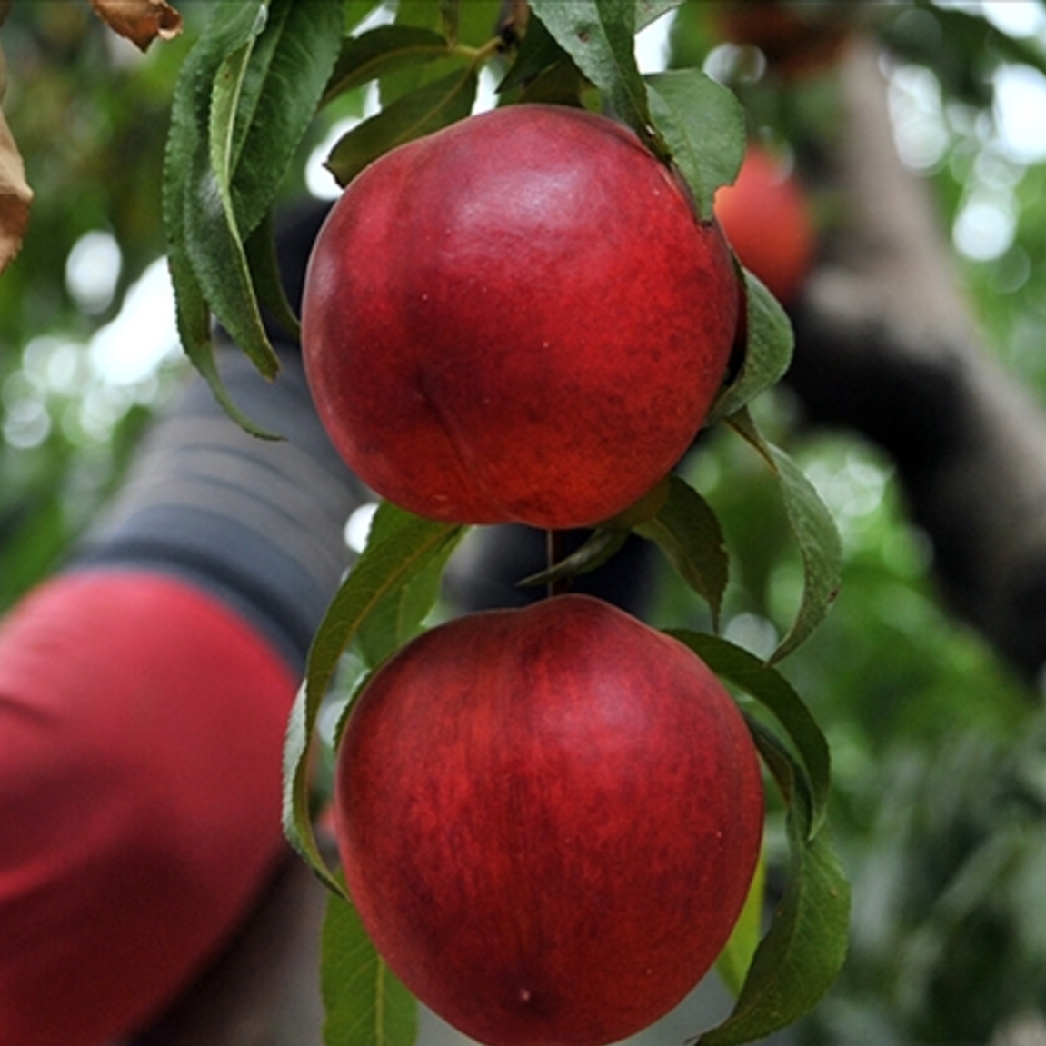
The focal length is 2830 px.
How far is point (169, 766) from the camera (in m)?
0.940
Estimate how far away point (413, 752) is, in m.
0.491
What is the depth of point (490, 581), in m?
1.161
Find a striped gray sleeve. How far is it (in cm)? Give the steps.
Pixel: (239, 503)
Edges: (185, 387), (302, 664)
Size in the image = sqrt((302 - 185)^2 + (664 - 387)^2) = 301 px
Physical size ≈ 11.1 cm
Distance from the camera = focal length * physical size / size in the image = 2830 * 11.1 / 301 = 104.4 cm
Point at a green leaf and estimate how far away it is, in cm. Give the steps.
Pixel: (331, 642)
Edges: (285, 838), (401, 510)
Size in the image = sqrt((401 - 285)^2 + (838 - 510)^2) = 348 px
Physical size ≈ 6.3 cm
Distance from the camera = focal length * physical size / size in the image = 2830 * 6.3 / 348 = 51.2 cm
